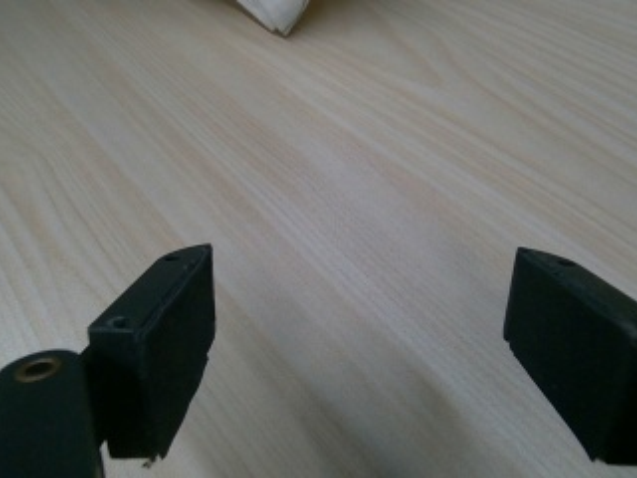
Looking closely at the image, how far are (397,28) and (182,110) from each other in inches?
4.51

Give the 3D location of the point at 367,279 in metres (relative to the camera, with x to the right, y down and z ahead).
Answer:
(0.017, 0.014, 0.148)

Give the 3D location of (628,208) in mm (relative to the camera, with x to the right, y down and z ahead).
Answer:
(116, -12, 161)

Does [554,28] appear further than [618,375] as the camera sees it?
Yes

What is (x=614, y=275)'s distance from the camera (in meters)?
0.147

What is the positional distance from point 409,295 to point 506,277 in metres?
0.034

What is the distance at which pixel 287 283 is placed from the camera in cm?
14.8

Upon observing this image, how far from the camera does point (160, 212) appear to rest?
0.536 ft

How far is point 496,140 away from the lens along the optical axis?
0.179 m

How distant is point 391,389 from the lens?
0.130 m

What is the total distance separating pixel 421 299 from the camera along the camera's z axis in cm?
14.4

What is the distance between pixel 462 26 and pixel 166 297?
0.692 ft

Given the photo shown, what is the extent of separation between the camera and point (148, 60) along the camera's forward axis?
0.208 meters

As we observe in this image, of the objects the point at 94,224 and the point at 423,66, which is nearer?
the point at 94,224

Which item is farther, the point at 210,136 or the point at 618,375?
the point at 210,136

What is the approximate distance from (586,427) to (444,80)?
163 millimetres

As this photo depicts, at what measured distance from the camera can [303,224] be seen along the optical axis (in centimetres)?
16.0
